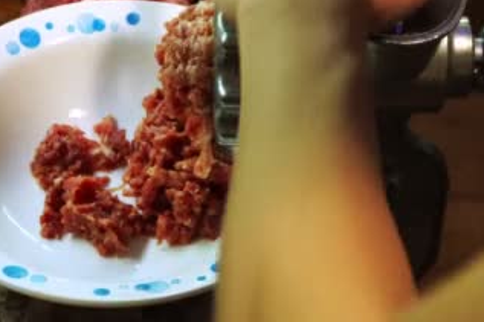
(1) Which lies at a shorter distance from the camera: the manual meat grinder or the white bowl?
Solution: Looks like the manual meat grinder.
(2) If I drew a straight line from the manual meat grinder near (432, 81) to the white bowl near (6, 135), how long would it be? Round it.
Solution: roughly 34 centimetres
